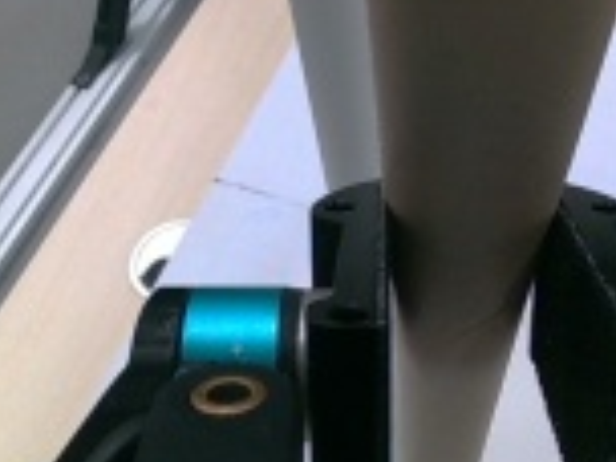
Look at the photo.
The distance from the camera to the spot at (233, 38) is 0.60 m.
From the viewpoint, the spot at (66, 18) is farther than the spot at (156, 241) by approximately 0.97 m.
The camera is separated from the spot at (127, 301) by 0.50 m.
